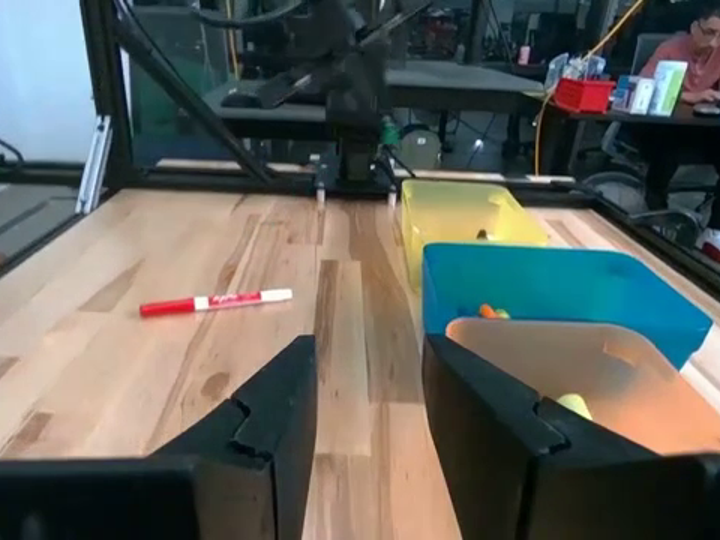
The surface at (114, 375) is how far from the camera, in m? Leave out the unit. 0.346
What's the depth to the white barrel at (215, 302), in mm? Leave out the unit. 437
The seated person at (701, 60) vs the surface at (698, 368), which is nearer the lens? surface at (698, 368)
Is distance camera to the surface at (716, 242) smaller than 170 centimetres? no
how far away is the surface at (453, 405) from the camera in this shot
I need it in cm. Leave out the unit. 8.5
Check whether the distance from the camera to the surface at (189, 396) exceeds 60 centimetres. no
